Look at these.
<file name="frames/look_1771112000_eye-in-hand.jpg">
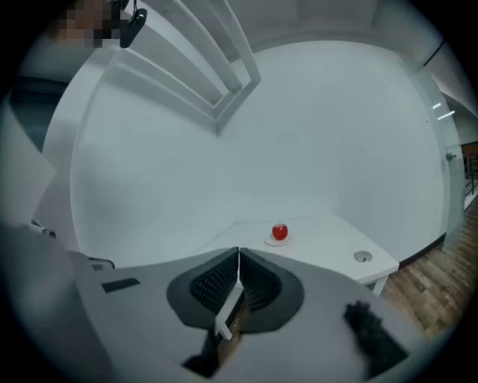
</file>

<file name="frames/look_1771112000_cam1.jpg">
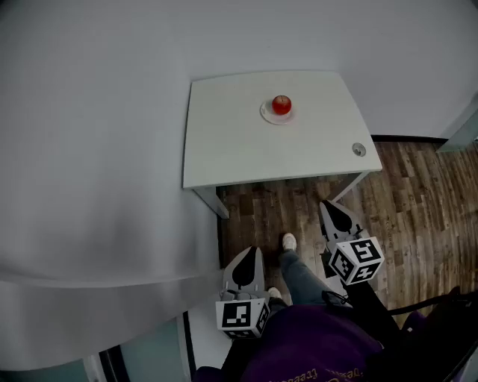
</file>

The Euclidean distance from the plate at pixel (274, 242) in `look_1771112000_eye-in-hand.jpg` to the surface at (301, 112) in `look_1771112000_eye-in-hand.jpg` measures 91.1 cm.
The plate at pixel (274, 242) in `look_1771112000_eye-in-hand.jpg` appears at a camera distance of 51.9 cm.
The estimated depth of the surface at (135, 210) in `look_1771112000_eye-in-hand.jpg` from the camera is 34.8 cm.
